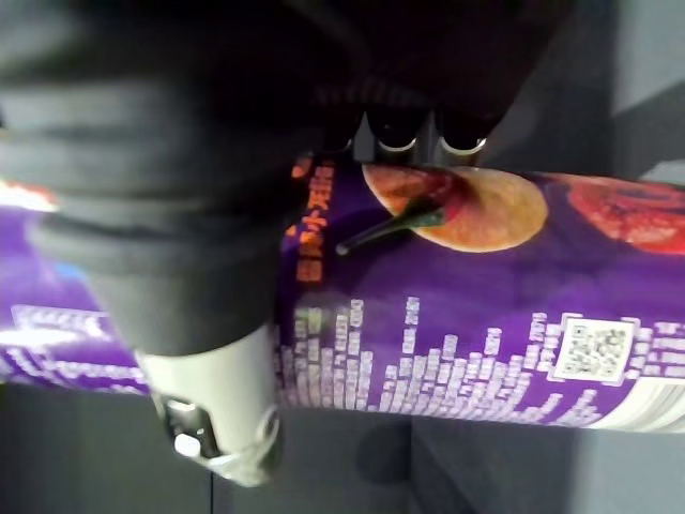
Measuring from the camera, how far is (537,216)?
0.261ft

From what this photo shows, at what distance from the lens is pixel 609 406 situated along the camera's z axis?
79 millimetres

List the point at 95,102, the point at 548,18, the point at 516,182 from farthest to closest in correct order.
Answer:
the point at 516,182
the point at 548,18
the point at 95,102

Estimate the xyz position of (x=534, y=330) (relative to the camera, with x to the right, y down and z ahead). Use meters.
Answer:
(0.046, 0.014, 0.074)

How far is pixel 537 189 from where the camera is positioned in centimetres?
8.4

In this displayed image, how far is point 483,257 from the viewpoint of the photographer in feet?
0.248

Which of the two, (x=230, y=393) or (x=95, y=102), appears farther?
(x=230, y=393)

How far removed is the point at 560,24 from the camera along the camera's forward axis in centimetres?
6.4

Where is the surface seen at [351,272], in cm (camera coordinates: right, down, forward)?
(0.4, 0.1, 7.5)

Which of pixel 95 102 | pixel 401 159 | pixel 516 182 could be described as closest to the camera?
pixel 95 102

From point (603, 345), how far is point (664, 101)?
0.112 m

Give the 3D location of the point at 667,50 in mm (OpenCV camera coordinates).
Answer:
(126, -83, 117)

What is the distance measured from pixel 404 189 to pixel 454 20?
0.111ft

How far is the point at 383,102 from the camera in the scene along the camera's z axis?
0.274ft

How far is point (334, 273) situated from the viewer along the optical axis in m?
0.075

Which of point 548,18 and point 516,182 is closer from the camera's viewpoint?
point 548,18

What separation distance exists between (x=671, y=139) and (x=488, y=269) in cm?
10.9

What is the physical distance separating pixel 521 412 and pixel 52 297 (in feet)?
0.380

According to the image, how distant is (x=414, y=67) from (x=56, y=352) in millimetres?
105

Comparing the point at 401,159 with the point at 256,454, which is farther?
the point at 401,159

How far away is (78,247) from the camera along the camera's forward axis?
49 millimetres

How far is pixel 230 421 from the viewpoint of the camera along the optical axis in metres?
0.068
